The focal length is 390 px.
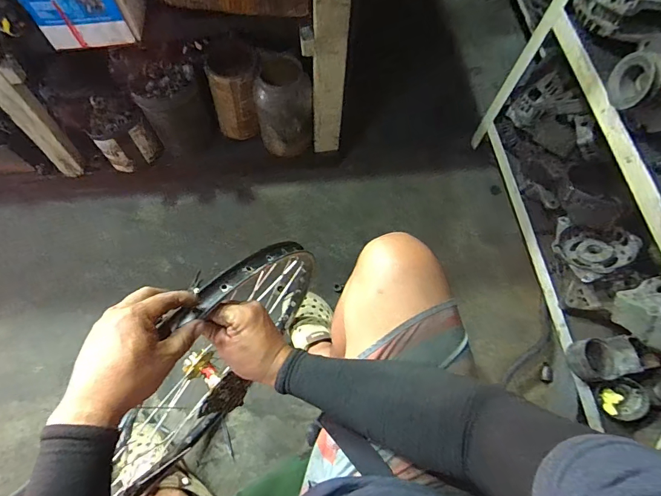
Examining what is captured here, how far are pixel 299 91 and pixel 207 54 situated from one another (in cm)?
26.0

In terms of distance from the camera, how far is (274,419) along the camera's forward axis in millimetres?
937

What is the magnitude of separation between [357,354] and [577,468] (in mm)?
299

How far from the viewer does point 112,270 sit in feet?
3.470

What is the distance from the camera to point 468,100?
4.451 feet

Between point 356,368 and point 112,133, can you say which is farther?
point 112,133

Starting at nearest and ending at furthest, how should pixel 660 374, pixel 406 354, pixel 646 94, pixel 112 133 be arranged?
pixel 406 354 → pixel 646 94 → pixel 660 374 → pixel 112 133

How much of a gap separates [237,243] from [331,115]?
0.430 m

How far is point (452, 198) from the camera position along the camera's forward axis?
1.158 m

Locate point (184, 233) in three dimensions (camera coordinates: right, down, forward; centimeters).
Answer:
(-42.7, -4.4, 111.0)

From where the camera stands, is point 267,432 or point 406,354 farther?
point 267,432

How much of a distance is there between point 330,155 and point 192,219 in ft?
1.459

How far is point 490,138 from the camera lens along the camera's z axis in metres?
1.157

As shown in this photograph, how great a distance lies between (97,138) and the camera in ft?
3.108

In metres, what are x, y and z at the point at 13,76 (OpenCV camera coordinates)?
(-0.684, -0.369, 0.783)

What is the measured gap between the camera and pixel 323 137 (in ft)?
3.542

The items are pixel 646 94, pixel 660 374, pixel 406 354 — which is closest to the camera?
pixel 406 354

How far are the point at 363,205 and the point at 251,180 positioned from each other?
1.096 feet

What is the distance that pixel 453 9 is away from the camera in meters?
1.357

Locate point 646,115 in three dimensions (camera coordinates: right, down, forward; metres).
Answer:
(0.491, -0.208, 0.674)

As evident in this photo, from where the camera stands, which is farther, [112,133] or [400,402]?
[112,133]

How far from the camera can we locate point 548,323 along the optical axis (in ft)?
3.215

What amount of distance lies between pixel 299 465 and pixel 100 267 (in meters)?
0.790
